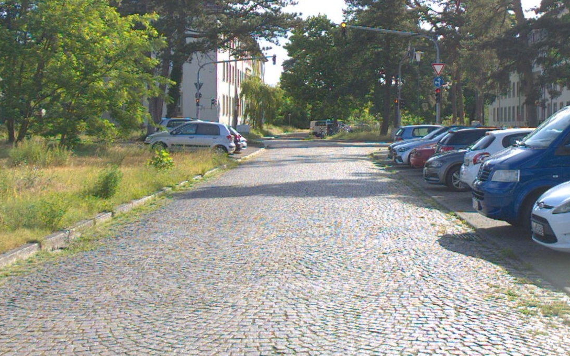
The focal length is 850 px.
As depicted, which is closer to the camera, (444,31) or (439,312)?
(439,312)

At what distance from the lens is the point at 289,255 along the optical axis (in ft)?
32.5

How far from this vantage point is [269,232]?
39.3 feet

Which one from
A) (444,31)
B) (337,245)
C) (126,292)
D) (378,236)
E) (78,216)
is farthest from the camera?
(444,31)

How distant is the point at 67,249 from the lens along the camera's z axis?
36.3 feet

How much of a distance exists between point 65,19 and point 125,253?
23744mm

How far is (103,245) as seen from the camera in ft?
37.4

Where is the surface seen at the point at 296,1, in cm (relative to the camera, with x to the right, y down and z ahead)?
(79, -1149, 5744)

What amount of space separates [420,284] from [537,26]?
29400mm

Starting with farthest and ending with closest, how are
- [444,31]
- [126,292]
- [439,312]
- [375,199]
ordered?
[444,31], [375,199], [126,292], [439,312]

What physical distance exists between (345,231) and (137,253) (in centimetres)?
331

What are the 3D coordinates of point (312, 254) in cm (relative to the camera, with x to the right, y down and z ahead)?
(32, 85, 990)

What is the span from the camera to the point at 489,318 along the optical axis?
682cm

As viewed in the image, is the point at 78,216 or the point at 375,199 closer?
the point at 78,216

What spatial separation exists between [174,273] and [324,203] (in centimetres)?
748

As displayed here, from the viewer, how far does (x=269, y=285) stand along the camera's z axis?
808 cm

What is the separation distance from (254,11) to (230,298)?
1941 inches

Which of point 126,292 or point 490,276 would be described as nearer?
point 126,292

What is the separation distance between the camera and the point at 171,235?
12.0 metres

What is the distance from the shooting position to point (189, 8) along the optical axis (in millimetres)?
53305

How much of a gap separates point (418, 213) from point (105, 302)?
848cm

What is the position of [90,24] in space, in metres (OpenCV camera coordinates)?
(-7.85, -5.92, 34.48)

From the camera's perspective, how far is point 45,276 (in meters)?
9.16
